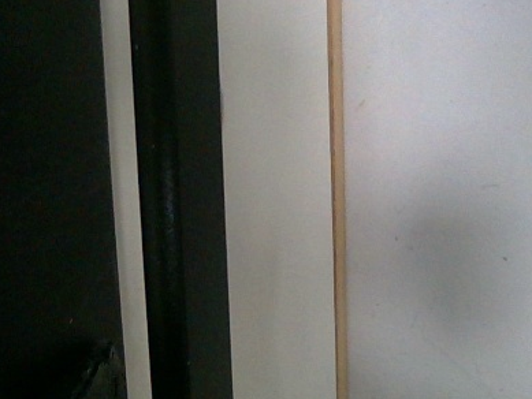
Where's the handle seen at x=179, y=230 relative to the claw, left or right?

left

